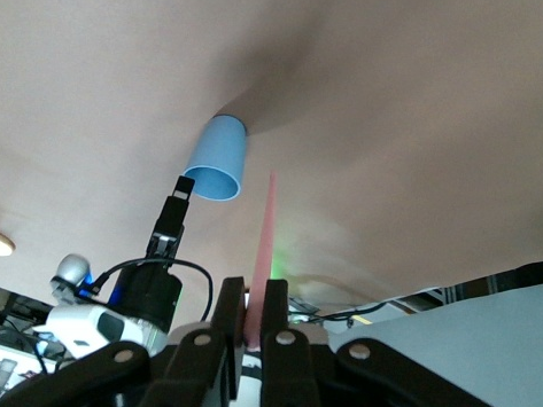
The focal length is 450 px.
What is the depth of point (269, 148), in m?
0.674
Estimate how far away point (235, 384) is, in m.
0.130
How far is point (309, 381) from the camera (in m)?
0.093
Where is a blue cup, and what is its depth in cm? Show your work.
Pixel: (217, 185)
Edge pixels: (210, 198), (219, 116)
Size in pixels = √((219 - 210)² + (198 - 116)²) = 82 px
Real size ≈ 11.4 cm
Distance from the camera = focal length × real size / size in pixels = 450 × 11.4 / 82 = 62.6 cm
